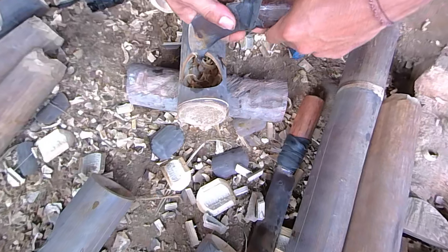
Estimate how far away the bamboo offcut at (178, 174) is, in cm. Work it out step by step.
Opposite edges: (170, 160), (184, 188)
Physical size ≈ 5.4 cm
Size in pixels = √((184 − 170)² + (188 − 160)²) = 31 px
Focal length ≈ 220 px
Distance from the camera = focal length × physical size ÷ size in pixels = 220 × 5.4 ÷ 31 = 38.3 cm
